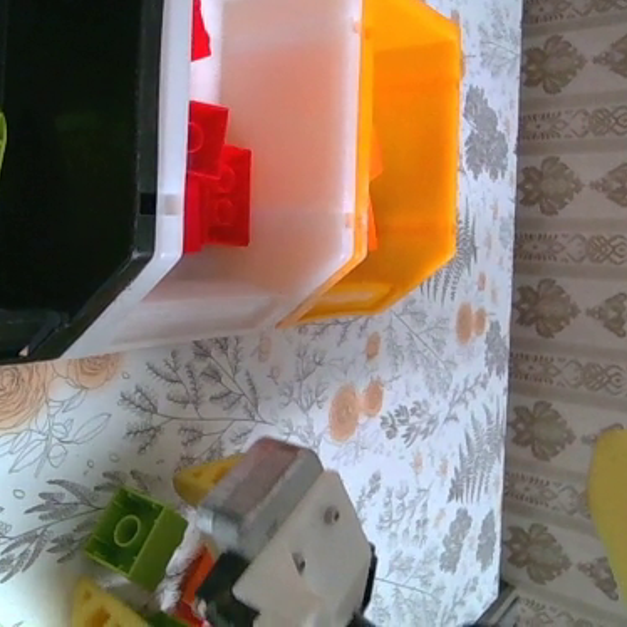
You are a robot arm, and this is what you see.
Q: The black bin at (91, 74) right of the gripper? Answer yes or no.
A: no
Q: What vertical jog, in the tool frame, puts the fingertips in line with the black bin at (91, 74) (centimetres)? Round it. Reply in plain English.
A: 2 centimetres up relative to the gripper axis.
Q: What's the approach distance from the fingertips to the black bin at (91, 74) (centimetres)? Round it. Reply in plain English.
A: Estimated 15 centimetres.
